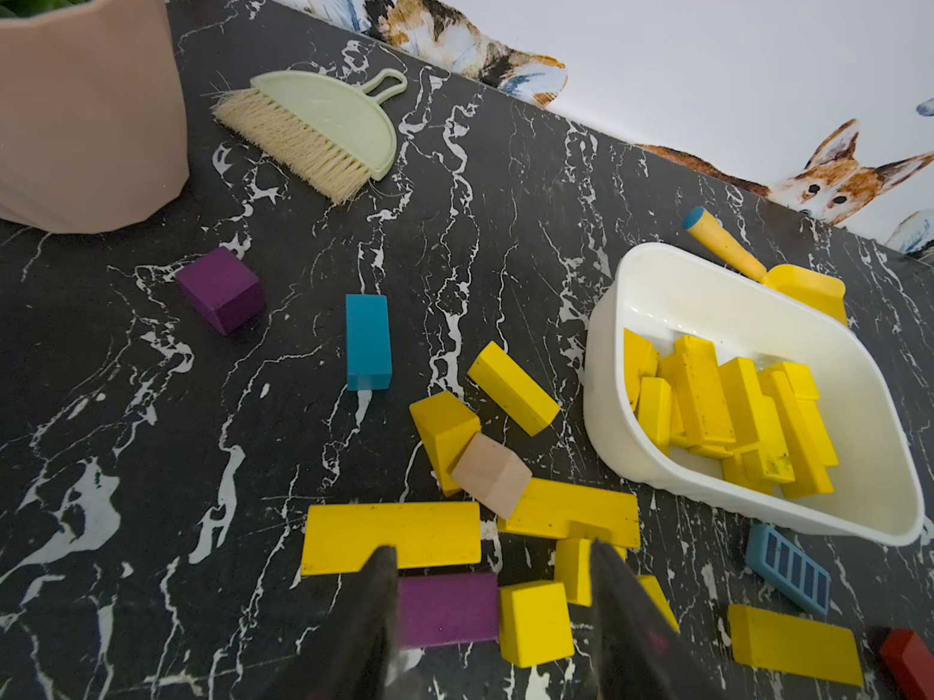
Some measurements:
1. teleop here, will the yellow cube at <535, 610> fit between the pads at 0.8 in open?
No.
